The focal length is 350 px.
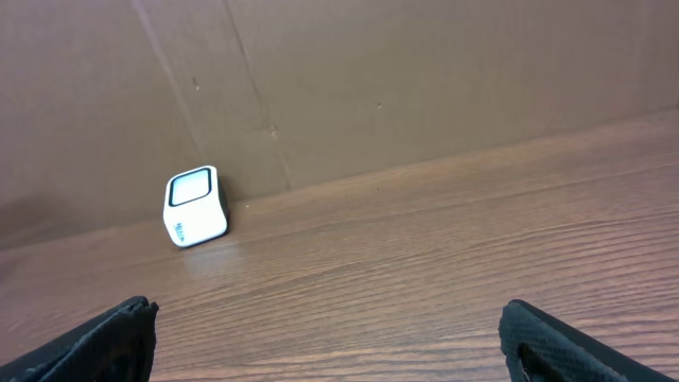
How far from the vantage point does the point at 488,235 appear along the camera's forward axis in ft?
1.290

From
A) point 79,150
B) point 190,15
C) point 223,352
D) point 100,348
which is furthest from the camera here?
point 79,150

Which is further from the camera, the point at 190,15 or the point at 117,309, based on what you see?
the point at 190,15

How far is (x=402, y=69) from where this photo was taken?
0.550m

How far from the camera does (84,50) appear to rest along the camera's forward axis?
0.570m

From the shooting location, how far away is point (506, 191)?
18.21 inches

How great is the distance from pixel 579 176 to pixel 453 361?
0.328m

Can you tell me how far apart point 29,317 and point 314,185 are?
46.9 centimetres

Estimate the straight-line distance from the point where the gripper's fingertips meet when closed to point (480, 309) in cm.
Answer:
25.7

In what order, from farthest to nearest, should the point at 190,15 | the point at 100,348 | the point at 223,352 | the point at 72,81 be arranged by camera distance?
the point at 72,81, the point at 190,15, the point at 223,352, the point at 100,348

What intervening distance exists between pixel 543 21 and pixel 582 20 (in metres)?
0.056

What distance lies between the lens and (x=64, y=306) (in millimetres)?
490

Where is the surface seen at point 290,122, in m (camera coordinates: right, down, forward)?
(-0.081, -0.118, 0.603)

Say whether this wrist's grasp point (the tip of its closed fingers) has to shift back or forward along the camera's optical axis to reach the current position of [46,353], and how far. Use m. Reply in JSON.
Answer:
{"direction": "back", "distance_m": 0.032}

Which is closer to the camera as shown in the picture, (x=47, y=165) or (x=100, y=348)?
(x=100, y=348)

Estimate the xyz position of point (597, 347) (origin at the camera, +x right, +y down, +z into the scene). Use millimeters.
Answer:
(51, 31, 67)

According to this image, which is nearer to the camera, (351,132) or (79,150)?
(351,132)

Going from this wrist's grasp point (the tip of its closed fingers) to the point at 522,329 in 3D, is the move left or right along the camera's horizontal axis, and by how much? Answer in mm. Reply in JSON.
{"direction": "right", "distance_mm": 46}

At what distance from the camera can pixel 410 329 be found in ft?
1.005

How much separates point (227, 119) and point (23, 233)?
23.03 inches

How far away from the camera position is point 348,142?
0.612m

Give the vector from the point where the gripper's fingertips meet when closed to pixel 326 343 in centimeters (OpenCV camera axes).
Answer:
(-0.9, 10.6, 22.1)

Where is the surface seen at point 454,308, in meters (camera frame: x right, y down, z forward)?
(0.108, 0.108, 0.314)

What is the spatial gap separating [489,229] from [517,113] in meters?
0.271

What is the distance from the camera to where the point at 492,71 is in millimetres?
542

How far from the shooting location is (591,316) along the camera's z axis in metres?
0.271

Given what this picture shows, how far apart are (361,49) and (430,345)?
1.425 ft
